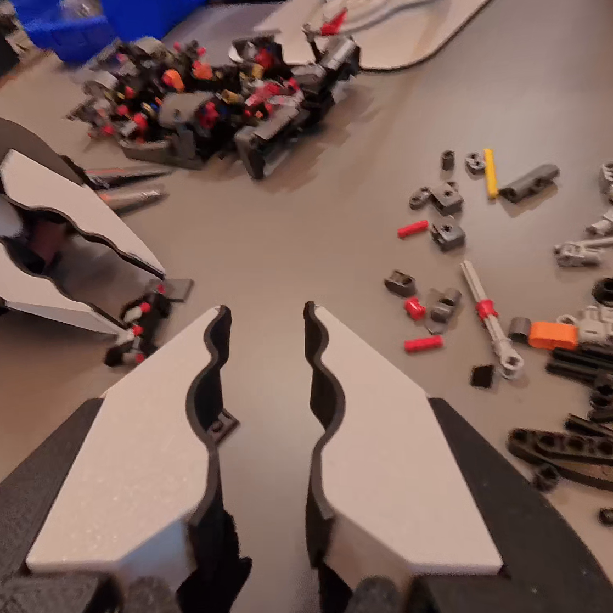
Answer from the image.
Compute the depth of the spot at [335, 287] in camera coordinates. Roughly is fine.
Approx. 24cm.

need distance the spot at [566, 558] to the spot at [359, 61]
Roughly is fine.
Approx. 36cm.

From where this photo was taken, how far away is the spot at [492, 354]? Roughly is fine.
Approx. 19cm.

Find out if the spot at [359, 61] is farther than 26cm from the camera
Yes.

